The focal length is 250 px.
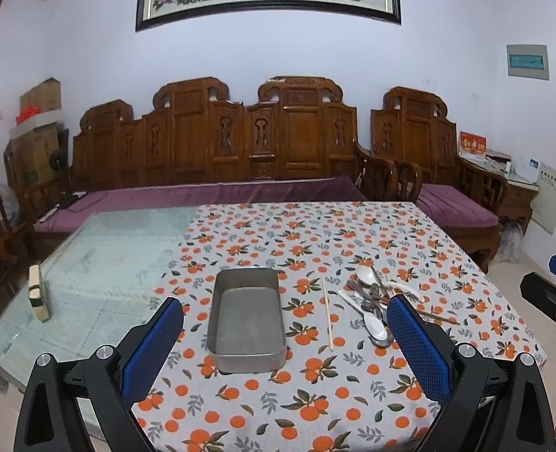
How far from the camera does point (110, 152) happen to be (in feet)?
4.779

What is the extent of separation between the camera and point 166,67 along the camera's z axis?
4.292 ft

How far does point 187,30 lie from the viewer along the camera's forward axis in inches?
47.11

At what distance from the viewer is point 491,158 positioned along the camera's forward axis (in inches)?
54.05

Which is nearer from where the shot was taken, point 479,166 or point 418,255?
point 418,255

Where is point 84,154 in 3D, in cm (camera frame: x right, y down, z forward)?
(-148.5, -54.5, 144.5)

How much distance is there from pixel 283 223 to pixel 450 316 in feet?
1.775

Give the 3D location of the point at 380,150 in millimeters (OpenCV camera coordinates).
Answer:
(659, -494, 1485)

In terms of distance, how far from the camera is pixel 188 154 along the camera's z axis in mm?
1480

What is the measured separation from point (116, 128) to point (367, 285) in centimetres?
181.6

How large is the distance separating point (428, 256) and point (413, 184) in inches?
19.89

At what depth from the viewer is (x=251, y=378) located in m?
0.339

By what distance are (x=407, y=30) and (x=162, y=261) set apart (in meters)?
1.946

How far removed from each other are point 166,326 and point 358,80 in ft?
5.561

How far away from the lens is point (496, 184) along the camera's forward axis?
1066 mm

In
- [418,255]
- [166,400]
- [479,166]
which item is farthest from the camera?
[479,166]

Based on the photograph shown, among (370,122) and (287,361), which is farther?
(370,122)

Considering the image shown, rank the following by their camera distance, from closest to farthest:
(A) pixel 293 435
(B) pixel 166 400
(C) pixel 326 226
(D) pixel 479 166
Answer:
(A) pixel 293 435
(B) pixel 166 400
(C) pixel 326 226
(D) pixel 479 166

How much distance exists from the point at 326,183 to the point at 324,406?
126.5 cm

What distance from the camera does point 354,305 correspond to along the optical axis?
46.0cm

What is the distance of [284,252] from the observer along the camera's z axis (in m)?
0.645

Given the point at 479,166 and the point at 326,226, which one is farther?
the point at 479,166

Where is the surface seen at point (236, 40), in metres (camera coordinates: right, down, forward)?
(-0.267, -1.165, 1.252)
